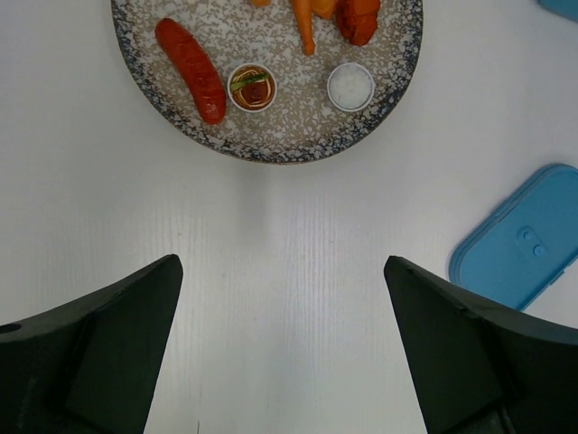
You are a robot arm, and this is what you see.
- the plate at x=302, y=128 distance (gripper tips): 210 mm
- fingertip plane to the blue lid at x=517, y=253: 133 mm
- the blue lid at x=517, y=253 left/right of gripper: right
- TCP to the food at x=181, y=47 along tool axis: 214 mm
